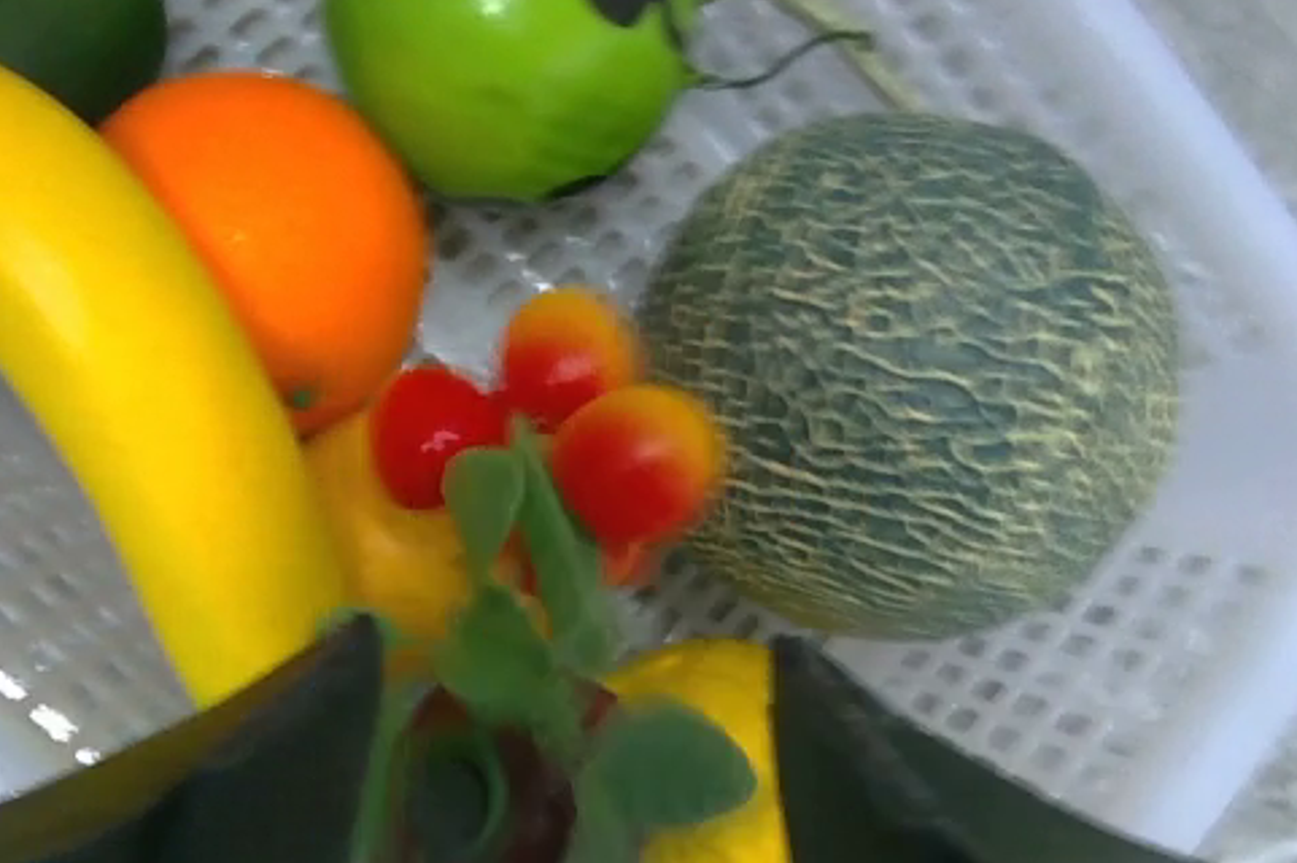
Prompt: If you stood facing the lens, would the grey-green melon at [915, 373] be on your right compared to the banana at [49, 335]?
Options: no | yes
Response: no

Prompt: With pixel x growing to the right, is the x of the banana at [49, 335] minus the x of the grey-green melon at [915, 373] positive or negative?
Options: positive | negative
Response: negative

